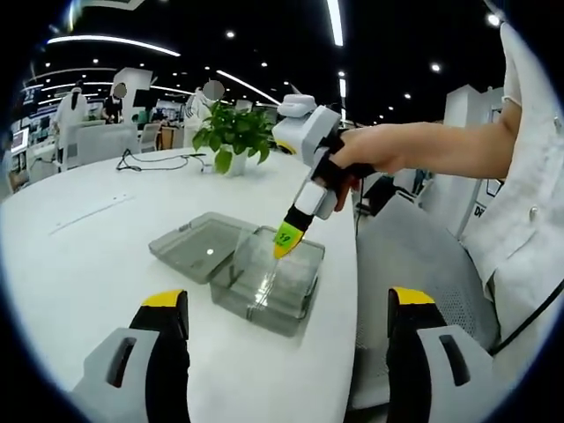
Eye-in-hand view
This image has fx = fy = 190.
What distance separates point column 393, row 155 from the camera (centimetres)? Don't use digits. eighteen centimetres
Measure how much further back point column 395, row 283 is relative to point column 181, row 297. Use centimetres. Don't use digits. sixteen centimetres
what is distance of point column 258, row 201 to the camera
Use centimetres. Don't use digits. fifty-five centimetres
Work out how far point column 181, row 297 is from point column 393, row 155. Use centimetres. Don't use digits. twenty-three centimetres
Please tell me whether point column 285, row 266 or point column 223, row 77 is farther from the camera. point column 223, row 77
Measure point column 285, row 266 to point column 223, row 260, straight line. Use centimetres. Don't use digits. twelve centimetres
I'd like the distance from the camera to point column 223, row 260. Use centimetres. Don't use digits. twenty-three centimetres
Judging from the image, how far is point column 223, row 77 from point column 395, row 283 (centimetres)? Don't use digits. five hundred seventy-five centimetres
